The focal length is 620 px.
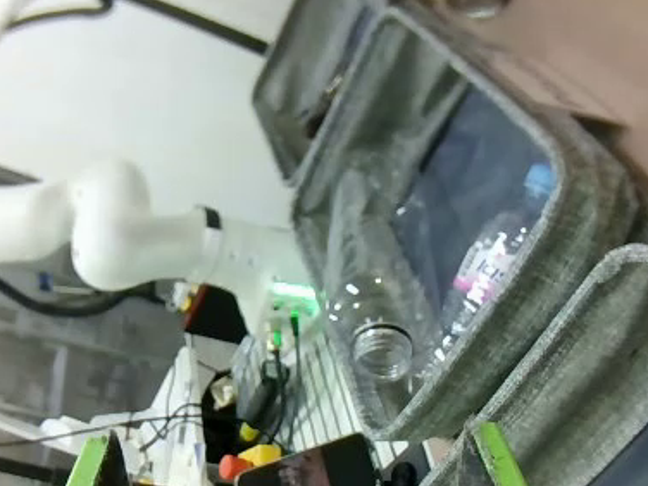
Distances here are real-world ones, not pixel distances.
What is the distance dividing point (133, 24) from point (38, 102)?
0.378 metres

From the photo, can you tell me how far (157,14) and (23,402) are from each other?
8.432 feet

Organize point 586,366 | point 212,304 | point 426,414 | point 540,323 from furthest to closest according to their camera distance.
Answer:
point 212,304
point 426,414
point 540,323
point 586,366

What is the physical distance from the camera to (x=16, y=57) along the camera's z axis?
54.10 inches

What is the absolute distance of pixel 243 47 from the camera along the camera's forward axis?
137.3 centimetres

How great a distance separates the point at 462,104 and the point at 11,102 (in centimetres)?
135.6

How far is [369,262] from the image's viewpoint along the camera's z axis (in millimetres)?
472

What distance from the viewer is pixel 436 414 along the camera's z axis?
371 mm

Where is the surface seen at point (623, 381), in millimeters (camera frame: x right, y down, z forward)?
(164, 74, 312)

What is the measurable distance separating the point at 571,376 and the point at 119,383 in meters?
3.601

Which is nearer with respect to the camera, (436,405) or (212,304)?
(436,405)

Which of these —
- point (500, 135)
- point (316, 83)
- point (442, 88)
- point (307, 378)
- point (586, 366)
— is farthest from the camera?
point (307, 378)

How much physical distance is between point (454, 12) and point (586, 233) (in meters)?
0.378

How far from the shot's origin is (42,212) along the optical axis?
32.58 inches

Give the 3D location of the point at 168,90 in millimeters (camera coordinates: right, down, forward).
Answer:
(-380, -380, 1490)

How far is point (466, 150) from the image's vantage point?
52.7cm

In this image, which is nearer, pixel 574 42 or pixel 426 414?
pixel 426 414

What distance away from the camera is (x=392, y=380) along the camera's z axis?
1.340 ft

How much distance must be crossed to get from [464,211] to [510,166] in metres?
0.061

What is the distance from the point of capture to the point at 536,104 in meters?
0.357

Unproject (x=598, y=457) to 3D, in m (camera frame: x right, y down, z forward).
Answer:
(0.159, 0.120, 0.323)

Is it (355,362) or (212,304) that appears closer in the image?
(355,362)

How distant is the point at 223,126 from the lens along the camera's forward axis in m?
1.593
